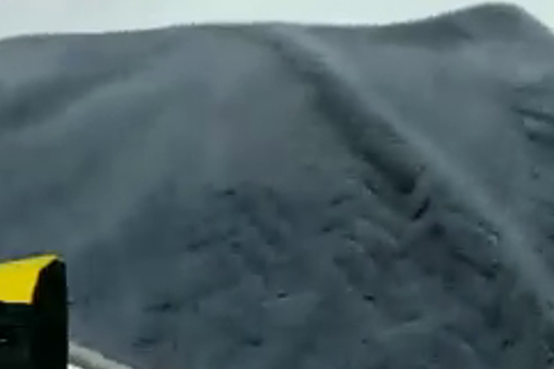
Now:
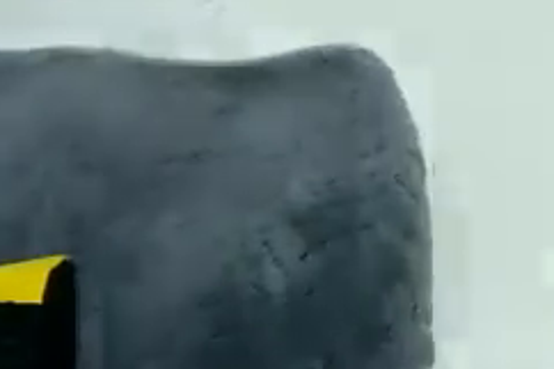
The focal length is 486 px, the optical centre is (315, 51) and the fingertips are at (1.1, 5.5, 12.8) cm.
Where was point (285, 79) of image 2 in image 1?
[469, 29]
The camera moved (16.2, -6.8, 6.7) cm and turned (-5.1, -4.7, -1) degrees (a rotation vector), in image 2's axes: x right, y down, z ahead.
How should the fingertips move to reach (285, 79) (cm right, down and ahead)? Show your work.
In image 1: (469, 29)
Lens distortion: small
Without the rotation = (469, 29) rotated by (5.1, 4.7, 1) degrees = (516, -13)
Disparity in x = 516 − 285 = 231 px
Pixels from centre = 516 − 315 = 201 px
Depth = (focal length × move right − pixels from centre × move ahead) / disparity = (486 × 16.2 − 201 × 6.7) / 231 = (7873.2 − 1346.7) / 231 = 6526.5 / 231 = 28.3 cm
Right of the camera = (x − centre x) × depth / focal length = (285 − 315) × 28.3 / 486 = -1.7 cm
Down from the camera = (y − centre y) × depth / focal length = (79 − 51) × 28.3 / 486 = 1.6 cm
From the fingertips = (right, down, depth) − fingertips = (-1.7, 1.6, 28.3) − (1.1, 5.5, 12.8) = (-2.8, -3.9, 15.5) cm
Is that point where the fingertips would close? no
